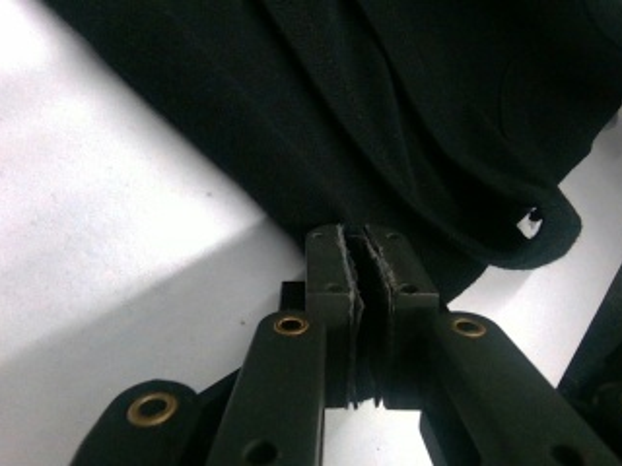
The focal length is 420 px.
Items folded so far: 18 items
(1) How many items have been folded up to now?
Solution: So far, 18 items have been folded.
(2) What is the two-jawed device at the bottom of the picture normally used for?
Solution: It is normally used for grasping and holding objects so they can be moved.
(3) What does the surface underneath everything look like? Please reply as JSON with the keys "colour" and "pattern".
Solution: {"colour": "white", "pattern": "plain"}
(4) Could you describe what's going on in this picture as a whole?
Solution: A robotic gripper with dark jaws reaches in from the bottom of the view, right at the edge of a piece of dark fabric. The fabric lies in loose folds across a pale, flat surface, with a soft shadow falling beside it.
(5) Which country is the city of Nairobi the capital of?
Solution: Nairobi is the capital of Kenya.
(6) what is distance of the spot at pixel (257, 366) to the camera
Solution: 62 mm
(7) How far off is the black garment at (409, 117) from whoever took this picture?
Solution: 144 mm
